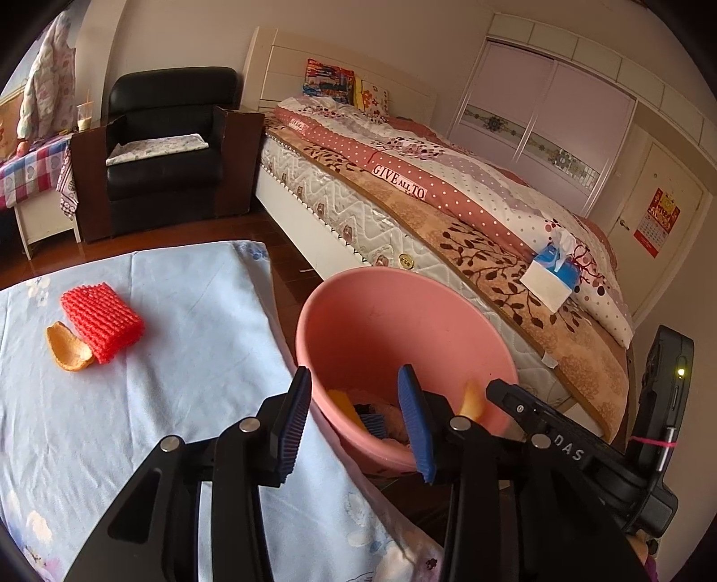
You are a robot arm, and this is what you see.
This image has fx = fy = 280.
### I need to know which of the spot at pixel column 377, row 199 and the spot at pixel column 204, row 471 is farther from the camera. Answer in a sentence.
The spot at pixel column 377, row 199 is further away.

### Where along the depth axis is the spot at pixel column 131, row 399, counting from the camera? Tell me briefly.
15.6 cm, roughly.

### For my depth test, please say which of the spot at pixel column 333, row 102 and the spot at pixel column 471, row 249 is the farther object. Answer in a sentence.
The spot at pixel column 333, row 102 is further.

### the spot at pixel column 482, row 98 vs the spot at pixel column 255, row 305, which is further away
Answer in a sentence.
It's the spot at pixel column 482, row 98.

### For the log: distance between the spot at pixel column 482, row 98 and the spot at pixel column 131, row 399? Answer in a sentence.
The distance is about 348.7 cm.

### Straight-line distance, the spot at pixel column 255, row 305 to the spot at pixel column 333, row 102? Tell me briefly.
About 157.0 cm apart.

